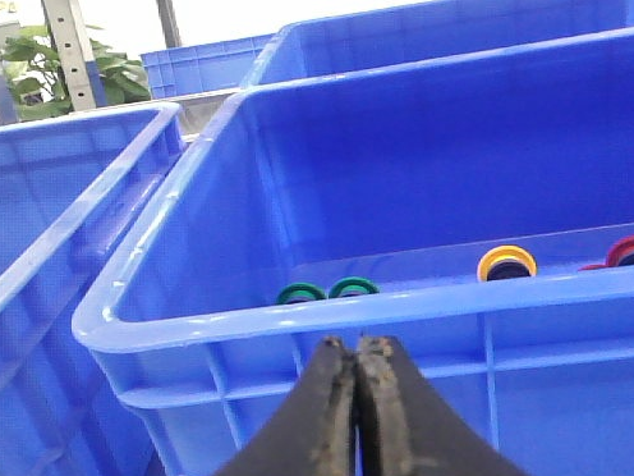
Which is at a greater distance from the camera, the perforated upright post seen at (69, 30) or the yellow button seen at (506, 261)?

The perforated upright post

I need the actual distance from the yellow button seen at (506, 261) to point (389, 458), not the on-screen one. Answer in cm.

35.5 centimetres

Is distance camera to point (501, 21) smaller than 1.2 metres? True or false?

True

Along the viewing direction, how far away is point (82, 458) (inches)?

12.0 inches

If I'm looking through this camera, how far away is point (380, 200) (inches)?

20.4 inches

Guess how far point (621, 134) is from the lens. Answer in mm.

478 millimetres

